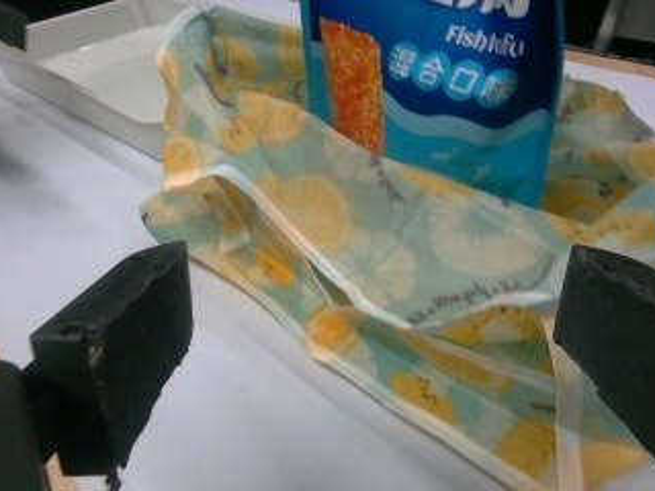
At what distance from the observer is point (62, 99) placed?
0.394 meters

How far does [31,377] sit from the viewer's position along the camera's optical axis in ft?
0.203

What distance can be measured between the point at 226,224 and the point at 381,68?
11.4 centimetres

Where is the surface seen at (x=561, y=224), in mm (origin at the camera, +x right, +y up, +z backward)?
(102, 9, -193)

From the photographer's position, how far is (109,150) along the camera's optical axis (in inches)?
13.83

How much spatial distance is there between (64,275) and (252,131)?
0.139 metres

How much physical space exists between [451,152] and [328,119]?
8.7 centimetres

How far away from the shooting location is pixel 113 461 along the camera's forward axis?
2.64 inches

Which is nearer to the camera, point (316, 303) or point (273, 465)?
point (273, 465)

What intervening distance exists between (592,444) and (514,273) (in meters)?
0.064

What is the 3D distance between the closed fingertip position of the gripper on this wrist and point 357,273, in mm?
78

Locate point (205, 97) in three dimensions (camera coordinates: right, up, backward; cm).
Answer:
(-5.9, 7.2, -21.4)

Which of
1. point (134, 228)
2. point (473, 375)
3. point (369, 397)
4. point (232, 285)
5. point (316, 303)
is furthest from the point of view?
point (134, 228)

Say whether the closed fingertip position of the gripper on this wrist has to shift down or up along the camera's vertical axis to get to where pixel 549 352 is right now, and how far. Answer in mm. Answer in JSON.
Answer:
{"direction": "down", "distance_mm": 26}

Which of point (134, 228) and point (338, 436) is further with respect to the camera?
point (134, 228)

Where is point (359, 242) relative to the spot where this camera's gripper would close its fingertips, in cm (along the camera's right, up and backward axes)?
(0.5, 1.0, -8.8)

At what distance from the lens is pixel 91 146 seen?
357 mm

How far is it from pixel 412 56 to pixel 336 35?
5.3 cm

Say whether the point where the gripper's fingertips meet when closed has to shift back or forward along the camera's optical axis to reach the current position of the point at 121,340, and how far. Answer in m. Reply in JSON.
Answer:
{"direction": "back", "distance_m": 0.046}

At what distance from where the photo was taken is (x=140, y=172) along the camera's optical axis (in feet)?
1.067

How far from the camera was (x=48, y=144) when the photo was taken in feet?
1.197

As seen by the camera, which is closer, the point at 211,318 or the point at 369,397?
the point at 369,397

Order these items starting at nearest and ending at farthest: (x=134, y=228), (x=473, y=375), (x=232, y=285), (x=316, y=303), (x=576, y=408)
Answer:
(x=576, y=408)
(x=473, y=375)
(x=316, y=303)
(x=232, y=285)
(x=134, y=228)

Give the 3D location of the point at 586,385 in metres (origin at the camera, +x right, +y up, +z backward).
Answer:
(0.080, -0.043, -0.135)

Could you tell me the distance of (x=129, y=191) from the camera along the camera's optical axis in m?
0.309

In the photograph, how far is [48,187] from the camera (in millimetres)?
319

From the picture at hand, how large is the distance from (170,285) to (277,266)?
0.153 meters
